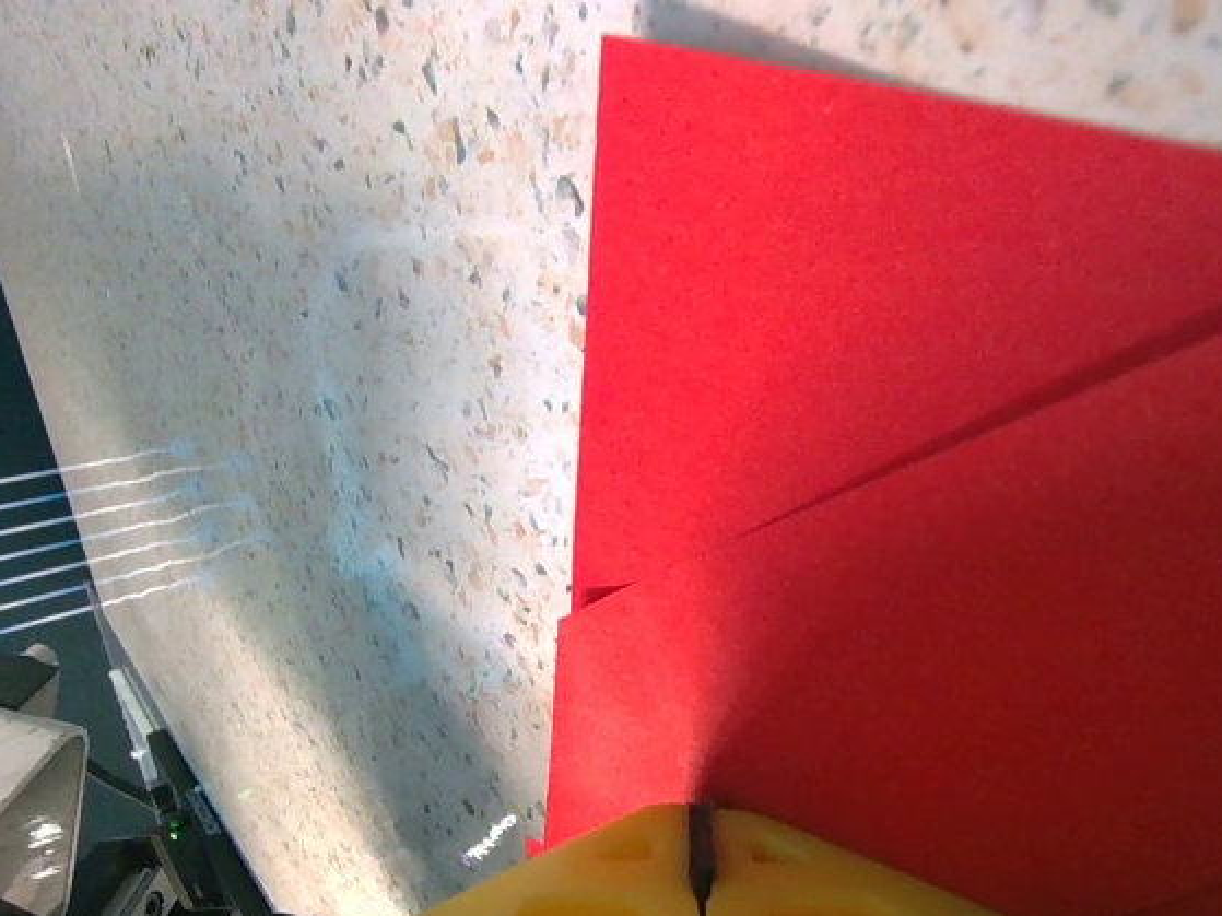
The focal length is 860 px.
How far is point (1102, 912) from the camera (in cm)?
6.1
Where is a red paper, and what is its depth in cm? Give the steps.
Location: (1065, 672)
Endpoints: (930, 460), (1122, 913)
Apparent size = √((1122 - 930)² + (913 - 460)²) = 492 px
Actual size ≈ 3.5 cm
Depth = focal length × actual size / apparent size = 860 × 3.5 / 492 = 6.1 cm
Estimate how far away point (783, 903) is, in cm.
7.0
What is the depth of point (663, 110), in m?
0.068
